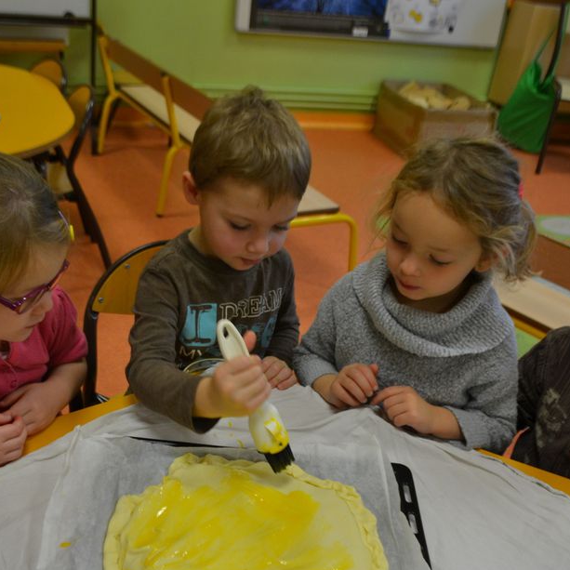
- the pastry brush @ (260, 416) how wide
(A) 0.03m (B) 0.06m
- A
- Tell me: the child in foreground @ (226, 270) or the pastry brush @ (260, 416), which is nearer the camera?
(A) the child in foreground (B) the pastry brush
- B
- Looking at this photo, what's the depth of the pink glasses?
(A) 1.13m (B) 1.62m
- A
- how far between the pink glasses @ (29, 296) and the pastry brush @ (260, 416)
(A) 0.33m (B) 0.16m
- A
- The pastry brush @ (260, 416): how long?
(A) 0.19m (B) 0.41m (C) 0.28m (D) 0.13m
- A
